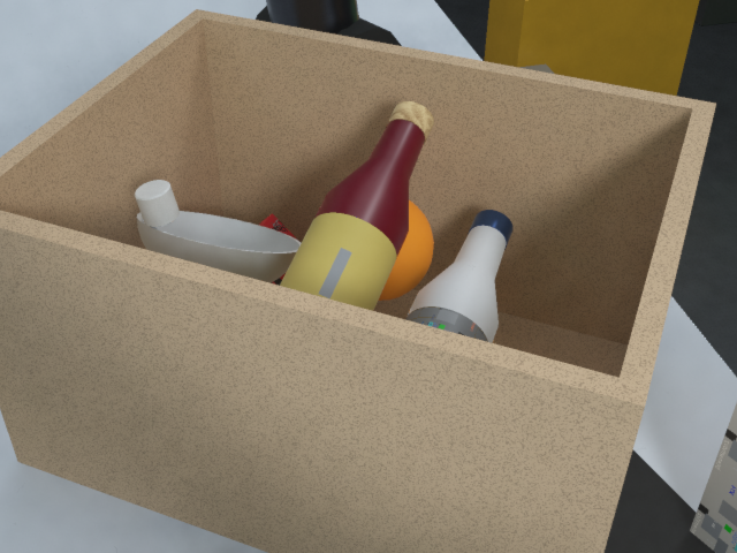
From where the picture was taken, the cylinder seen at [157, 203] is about 63.5cm away.
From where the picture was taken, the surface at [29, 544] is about 62.2cm away.
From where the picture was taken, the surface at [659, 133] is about 65.5cm away.
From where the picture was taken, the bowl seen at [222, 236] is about 74.6cm away.
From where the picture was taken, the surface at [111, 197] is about 68.1cm away.
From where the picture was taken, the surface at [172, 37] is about 71.4cm away.
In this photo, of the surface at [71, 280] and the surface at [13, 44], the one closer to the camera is the surface at [71, 280].
